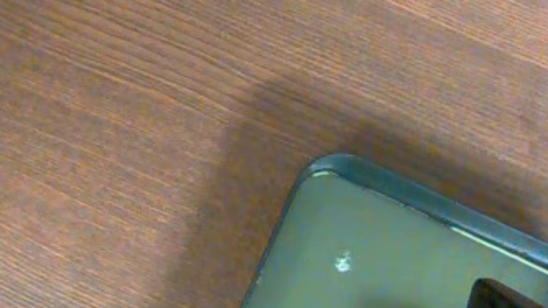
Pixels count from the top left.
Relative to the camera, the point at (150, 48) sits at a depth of 30.6 cm.
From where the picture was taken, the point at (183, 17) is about 31.0 cm away.
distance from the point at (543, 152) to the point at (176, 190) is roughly 21.4 cm
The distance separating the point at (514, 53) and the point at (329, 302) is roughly 18.3 cm.
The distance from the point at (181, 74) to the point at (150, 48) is 2.4 cm.
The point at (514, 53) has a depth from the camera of 33.5 cm.
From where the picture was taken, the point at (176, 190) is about 30.1 cm away.
